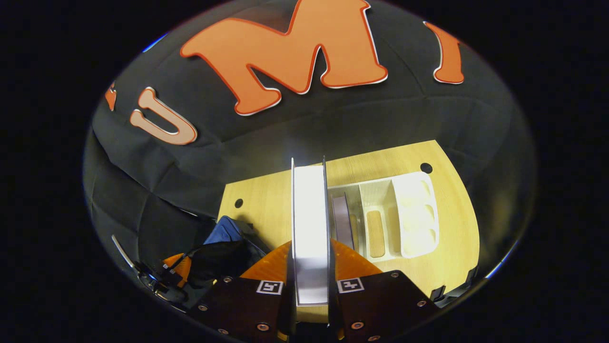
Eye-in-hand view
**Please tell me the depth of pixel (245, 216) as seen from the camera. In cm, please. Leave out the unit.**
63.0

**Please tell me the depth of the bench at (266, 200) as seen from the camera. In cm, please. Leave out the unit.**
63.6

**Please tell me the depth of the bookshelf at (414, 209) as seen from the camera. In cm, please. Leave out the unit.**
28.5

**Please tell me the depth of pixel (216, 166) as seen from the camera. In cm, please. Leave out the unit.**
57.9

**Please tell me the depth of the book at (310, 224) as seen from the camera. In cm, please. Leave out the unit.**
13.4

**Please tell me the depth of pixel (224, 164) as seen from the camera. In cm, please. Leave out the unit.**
56.8

